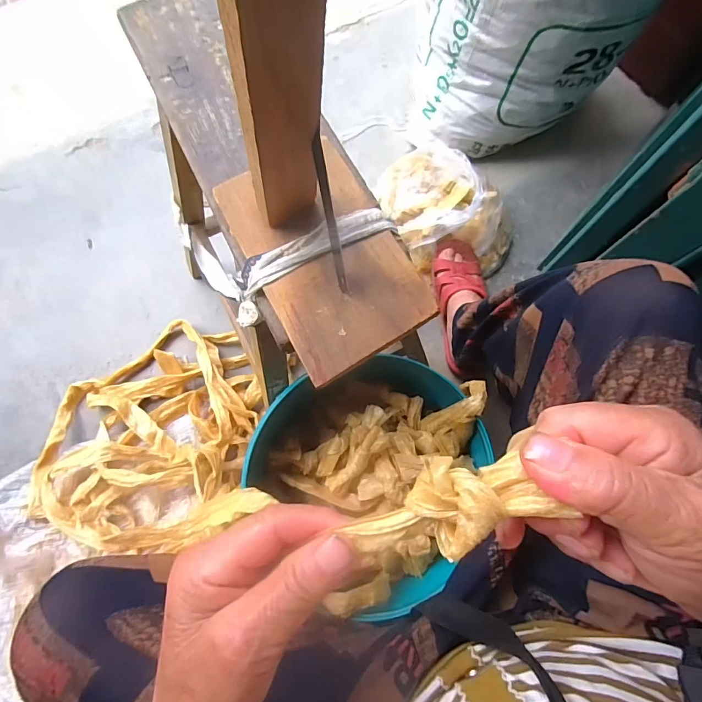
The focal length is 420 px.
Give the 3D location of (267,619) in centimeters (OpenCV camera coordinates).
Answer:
(-3.4, 10.9, 17.0)

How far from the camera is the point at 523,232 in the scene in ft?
2.675

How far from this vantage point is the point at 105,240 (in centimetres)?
80.4

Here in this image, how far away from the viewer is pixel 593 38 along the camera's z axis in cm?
62.6

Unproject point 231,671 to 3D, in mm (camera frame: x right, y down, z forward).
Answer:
(-46, 123, 161)

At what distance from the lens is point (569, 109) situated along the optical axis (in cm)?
76.0

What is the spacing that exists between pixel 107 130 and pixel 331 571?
100.9cm

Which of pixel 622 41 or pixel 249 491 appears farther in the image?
pixel 622 41

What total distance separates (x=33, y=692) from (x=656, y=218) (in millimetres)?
648

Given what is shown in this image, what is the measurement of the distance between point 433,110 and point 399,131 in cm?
9.4

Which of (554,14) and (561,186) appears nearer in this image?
(554,14)

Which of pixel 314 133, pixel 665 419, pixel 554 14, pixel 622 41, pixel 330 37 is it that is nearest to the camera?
pixel 665 419

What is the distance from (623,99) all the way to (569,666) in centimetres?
106.6

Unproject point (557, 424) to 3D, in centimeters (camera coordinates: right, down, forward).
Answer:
(8.0, 2.8, 16.3)

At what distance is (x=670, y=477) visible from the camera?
0.147 meters

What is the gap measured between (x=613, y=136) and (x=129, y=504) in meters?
1.122

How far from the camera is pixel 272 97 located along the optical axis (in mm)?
201

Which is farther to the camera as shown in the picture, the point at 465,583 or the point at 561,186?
the point at 561,186

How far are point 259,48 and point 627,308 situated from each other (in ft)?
0.946

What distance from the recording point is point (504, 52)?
0.666m

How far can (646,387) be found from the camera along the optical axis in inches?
11.72

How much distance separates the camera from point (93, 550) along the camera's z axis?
0.589 metres

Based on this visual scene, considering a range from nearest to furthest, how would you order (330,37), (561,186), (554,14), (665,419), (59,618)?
(665,419) → (59,618) → (554,14) → (561,186) → (330,37)
